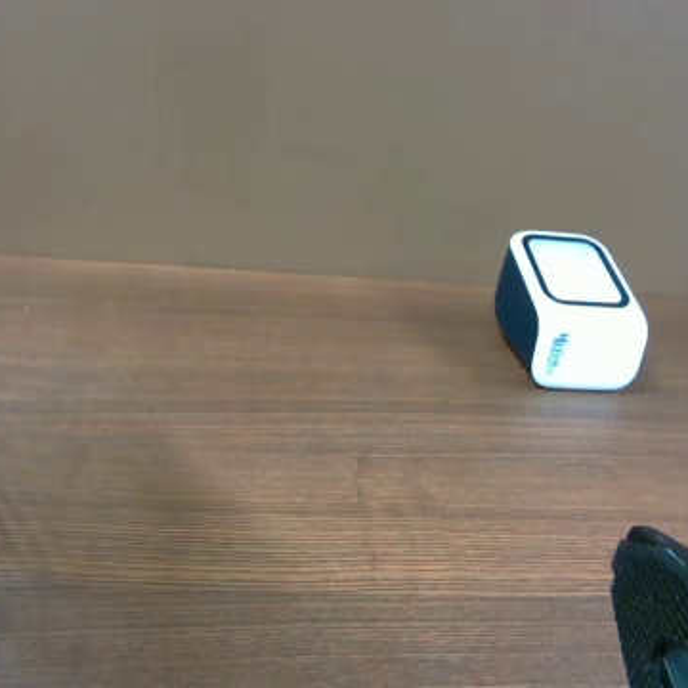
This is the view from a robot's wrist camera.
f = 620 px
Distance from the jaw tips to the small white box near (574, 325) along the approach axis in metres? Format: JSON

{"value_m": 0.350}

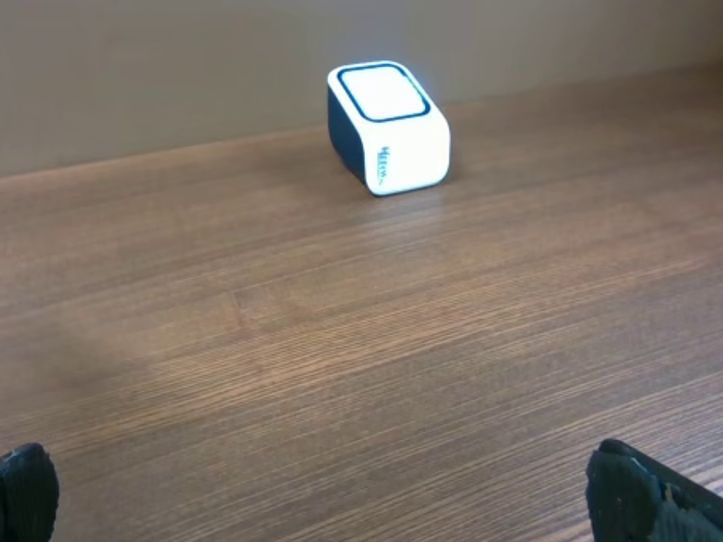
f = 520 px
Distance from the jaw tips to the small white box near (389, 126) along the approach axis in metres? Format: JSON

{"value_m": 0.407}

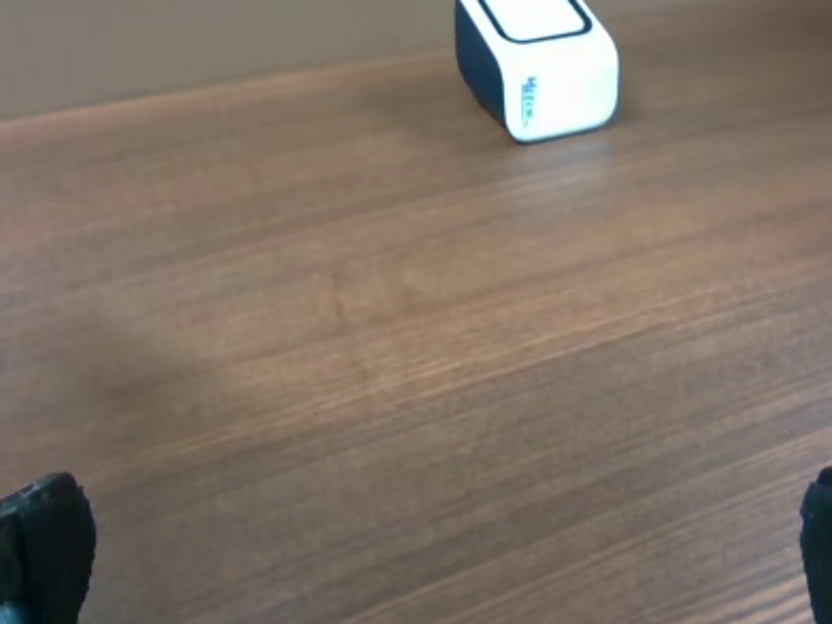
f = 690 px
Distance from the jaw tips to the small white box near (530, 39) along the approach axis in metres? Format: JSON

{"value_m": 0.415}

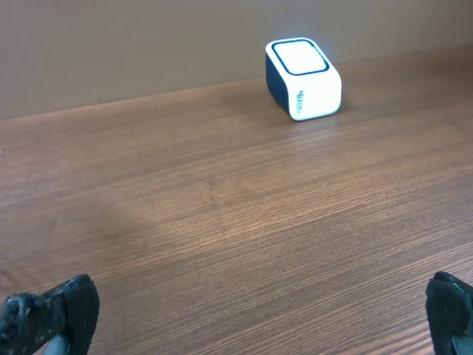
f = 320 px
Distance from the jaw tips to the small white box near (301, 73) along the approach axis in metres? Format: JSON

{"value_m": 0.415}

